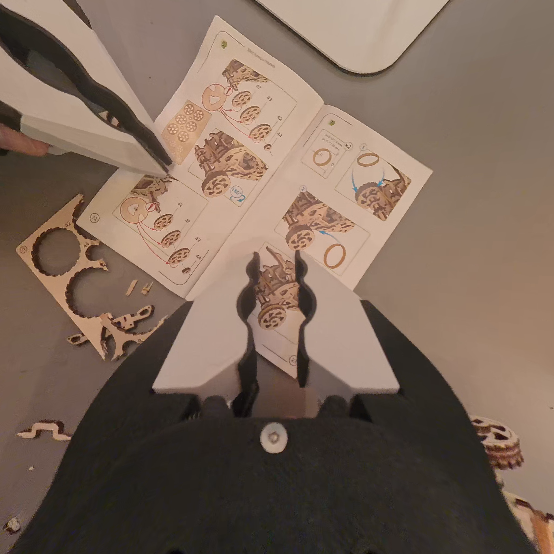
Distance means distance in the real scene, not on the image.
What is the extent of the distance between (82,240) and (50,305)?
4.8 cm

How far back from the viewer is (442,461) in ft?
0.162

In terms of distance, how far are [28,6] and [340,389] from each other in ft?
0.642

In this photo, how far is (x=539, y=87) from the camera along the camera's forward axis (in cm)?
16.2

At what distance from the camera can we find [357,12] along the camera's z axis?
16.3cm

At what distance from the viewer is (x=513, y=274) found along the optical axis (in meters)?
0.153

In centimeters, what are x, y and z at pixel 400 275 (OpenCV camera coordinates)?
(8.2, -0.1, 15.4)

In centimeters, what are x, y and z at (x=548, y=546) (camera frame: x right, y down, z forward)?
(11.5, 11.4, 9.8)

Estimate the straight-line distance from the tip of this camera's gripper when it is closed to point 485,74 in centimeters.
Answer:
19.3

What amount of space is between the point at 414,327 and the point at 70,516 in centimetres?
16.8

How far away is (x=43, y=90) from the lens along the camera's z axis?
0.338 feet

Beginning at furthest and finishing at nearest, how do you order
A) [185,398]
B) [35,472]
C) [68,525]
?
[35,472], [185,398], [68,525]

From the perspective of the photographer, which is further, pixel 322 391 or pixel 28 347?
pixel 28 347

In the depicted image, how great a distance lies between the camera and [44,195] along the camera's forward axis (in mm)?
158

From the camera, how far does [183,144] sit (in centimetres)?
16.1

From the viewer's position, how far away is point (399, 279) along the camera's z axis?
0.505 feet

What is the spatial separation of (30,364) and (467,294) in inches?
11.36

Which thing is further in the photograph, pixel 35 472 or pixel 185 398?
pixel 35 472

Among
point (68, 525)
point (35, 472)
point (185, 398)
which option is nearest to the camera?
point (68, 525)

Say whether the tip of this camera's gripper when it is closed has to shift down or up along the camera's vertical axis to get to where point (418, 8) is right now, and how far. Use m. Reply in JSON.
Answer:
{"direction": "up", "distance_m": 0.173}

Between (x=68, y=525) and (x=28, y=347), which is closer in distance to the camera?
(x=68, y=525)

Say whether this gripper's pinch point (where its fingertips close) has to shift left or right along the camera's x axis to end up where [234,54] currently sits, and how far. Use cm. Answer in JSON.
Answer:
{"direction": "left", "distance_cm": 3.1}

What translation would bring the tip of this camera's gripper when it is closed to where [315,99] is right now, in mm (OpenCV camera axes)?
(26, -109, 10)

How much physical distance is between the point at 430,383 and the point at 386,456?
2.8cm

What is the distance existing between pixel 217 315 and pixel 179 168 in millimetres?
124

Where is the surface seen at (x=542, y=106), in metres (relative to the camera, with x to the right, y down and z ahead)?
(0.184, -0.118, 0.161)

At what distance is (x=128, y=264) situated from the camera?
15.5 cm
